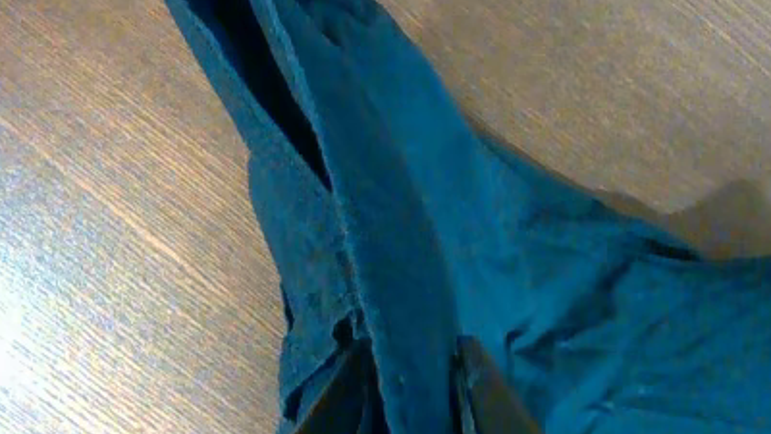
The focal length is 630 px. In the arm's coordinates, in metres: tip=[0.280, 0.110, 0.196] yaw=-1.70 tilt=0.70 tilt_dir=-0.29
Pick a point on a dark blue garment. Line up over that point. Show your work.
Dark blue garment: pixel (681, 359)
Spot straight below the gripper: (362, 321)
Error right in the image ~ 0.161 m
Error up in the image ~ -0.018 m
Image right, in the arm's axes = (cos(yaw), sin(yaw)) = (cos(-1.70), sin(-1.70)) = (-0.129, -0.992)
Image up, in the arm's axes = (-sin(yaw), cos(yaw)) = (0.992, -0.129)
Move = error right * image right + error up * image up = 0.161 * (-0.129, -0.992) + (-0.018) * (0.992, -0.129) = (-0.039, -0.157) m
Goal = tip + move = (0.280, 0.110) + (-0.039, -0.157) = (0.241, -0.047) m
Distance to move = sqrt((-0.039)**2 + (-0.157)**2) = 0.162 m
Lined up before moving (within 0.02 m)? 0.162 >= 0.02, so no
